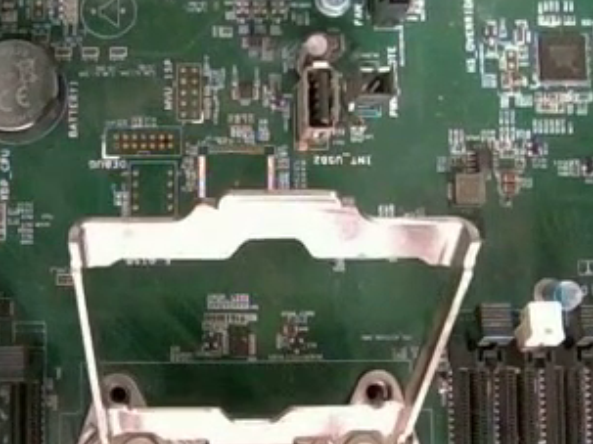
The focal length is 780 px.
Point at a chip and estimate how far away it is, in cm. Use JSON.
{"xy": [560, 49], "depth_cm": 17.3}
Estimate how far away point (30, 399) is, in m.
0.162
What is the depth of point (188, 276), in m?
0.169
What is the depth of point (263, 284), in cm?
16.9
